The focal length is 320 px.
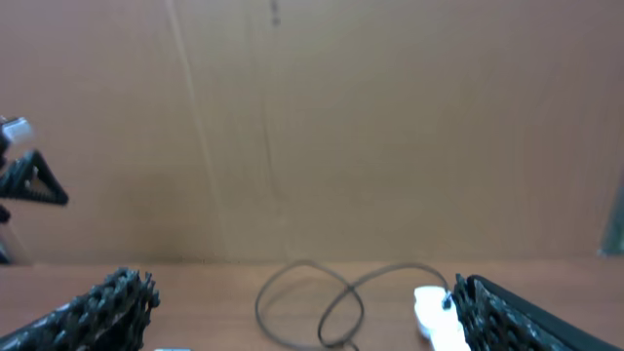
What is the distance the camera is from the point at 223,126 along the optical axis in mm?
651

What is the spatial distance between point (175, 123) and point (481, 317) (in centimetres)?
68.5

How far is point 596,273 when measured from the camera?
1.975 ft

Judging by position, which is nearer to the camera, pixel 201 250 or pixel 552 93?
pixel 552 93

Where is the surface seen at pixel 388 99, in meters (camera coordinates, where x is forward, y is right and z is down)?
(0.582, 0.146, -0.136)

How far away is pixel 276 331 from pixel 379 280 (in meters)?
0.233

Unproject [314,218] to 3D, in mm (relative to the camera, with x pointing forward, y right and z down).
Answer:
(702, 12, 100)

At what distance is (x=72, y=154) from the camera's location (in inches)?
29.46

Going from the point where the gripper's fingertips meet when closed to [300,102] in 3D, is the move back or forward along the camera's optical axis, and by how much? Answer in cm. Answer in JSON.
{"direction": "forward", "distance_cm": 51.4}

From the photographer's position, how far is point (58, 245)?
0.875m

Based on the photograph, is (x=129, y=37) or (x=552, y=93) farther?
(x=129, y=37)

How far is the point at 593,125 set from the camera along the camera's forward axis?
54.8 cm

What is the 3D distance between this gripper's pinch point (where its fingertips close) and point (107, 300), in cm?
5.2

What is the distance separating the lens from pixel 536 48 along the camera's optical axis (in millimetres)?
516

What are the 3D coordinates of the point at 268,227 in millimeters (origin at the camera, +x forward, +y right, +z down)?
(728, -93, 124)

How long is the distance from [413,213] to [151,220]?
0.620 meters

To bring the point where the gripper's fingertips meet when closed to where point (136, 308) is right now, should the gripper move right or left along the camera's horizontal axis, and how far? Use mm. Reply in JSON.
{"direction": "left", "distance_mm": 47}

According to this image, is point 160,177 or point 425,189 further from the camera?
point 160,177

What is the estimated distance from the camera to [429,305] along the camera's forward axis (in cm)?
51.3

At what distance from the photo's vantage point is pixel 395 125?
59.8 cm

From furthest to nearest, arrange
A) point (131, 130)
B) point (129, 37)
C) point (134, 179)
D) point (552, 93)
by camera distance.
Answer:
point (134, 179), point (131, 130), point (129, 37), point (552, 93)

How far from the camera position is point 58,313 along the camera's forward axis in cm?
6.6

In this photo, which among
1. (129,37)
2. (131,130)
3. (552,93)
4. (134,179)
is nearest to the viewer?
(552,93)

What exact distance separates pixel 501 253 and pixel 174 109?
753mm

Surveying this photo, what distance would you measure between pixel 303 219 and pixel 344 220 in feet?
0.298

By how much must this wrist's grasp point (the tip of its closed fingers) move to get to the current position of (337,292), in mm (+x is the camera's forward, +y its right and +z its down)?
(543, 58, 206)

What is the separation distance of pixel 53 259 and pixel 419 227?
3.302 ft
